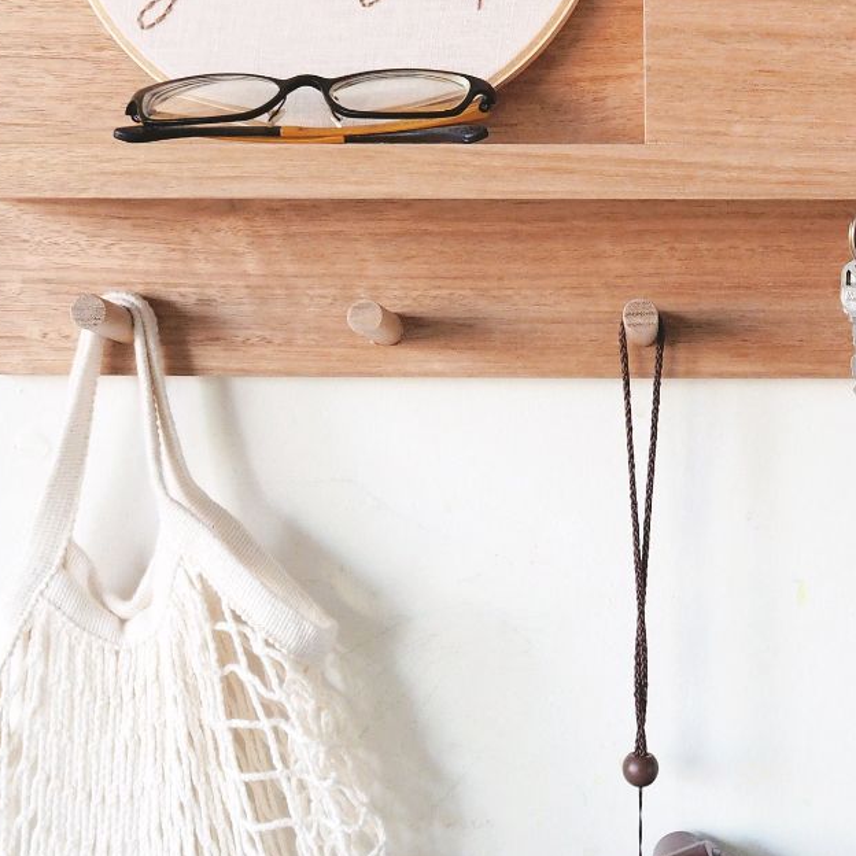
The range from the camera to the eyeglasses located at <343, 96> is 72.6 centimeters.
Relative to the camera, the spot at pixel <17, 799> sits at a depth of 71.3 centimeters.
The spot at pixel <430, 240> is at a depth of 74.6 centimeters.
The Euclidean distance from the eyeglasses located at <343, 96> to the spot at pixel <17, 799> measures 28.8 centimeters.
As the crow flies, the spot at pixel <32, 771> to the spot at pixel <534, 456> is 21.9 centimeters.
